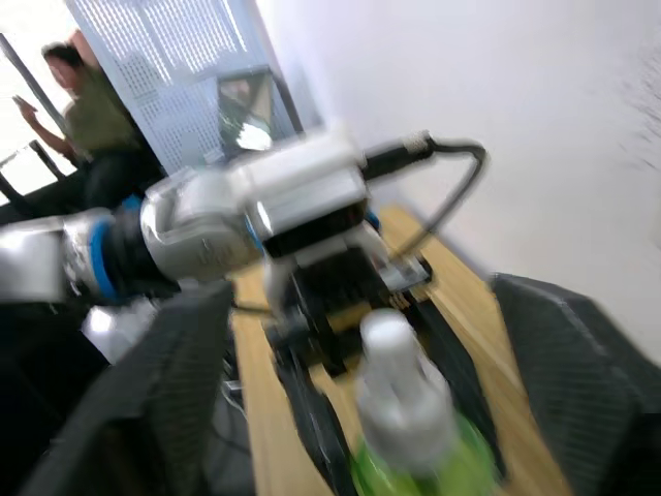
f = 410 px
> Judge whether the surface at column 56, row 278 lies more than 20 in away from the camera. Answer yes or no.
No
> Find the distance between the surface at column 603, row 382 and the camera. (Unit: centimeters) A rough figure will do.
About 6 cm
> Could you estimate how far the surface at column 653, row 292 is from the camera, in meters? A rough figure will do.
About 0.25 m
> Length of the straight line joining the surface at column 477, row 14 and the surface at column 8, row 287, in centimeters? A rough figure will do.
About 37 cm
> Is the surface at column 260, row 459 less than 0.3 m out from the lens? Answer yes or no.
No
